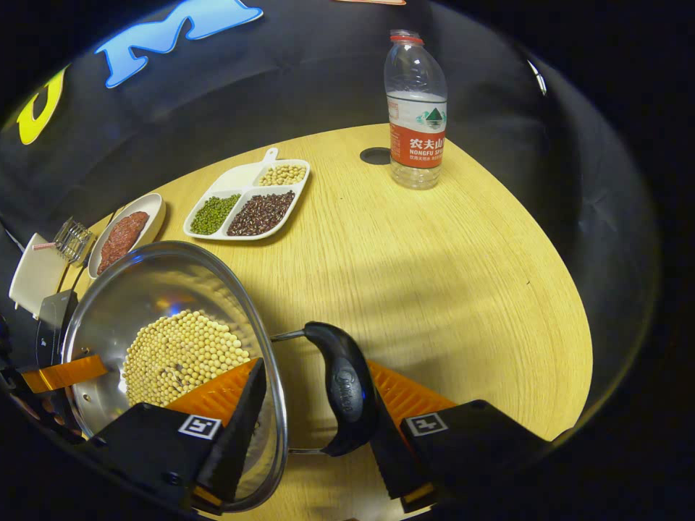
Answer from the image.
What distance is the spot at pixel (342, 179) from the camera at, in inches? Answer: ~11.4 inches
If I'm looking through this camera, how far away is the spot at pixel (379, 221), in inches? Answer: ~9.2 inches
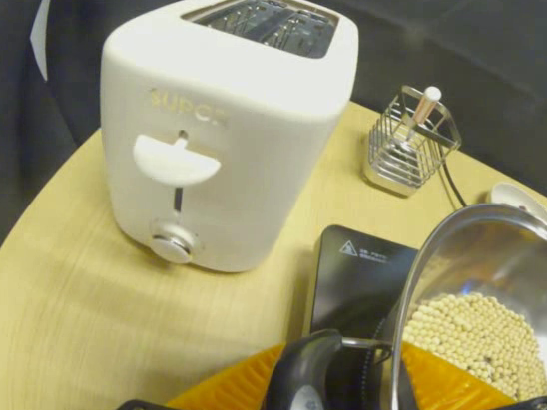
What distance is the spot at pixel (172, 204) from the camera at, in inches? Answer: ~6.7 inches
If I'm looking through this camera, how far away is the spot at pixel (469, 186), in inches? Answer: ~17.1 inches
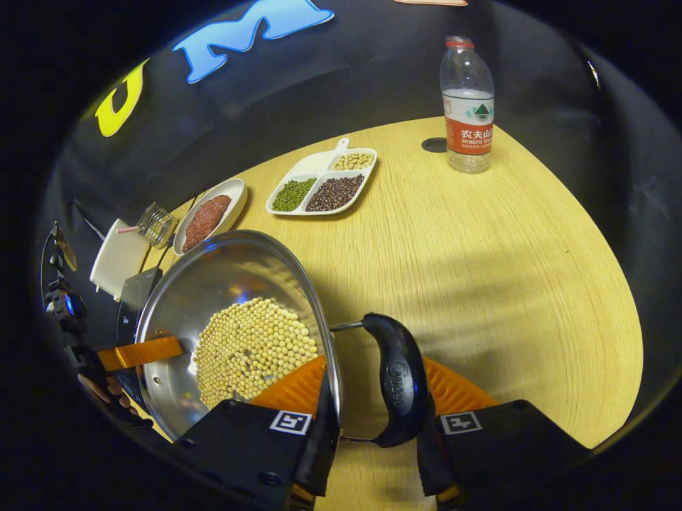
What distance is the spot at pixel (476, 250) from the camera at, in inches? Answer: ~7.5 inches
If I'm looking through this camera, how far away is the spot at pixel (498, 222), in inches? Answer: ~7.8 inches
